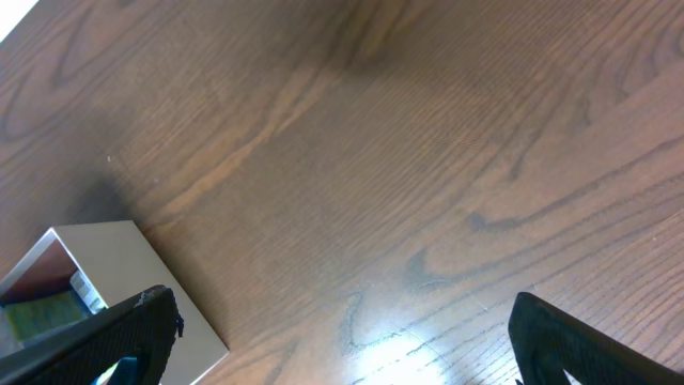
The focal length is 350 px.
**Question:** how much further does the gripper need to advance to be level with the box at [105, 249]
Use millimeters. No need to be exact.
**Answer:** 209 mm

**Question:** teleop check: sideways distance from claw to the box in millimeters? No need to be exact.
**Answer:** 230 mm left

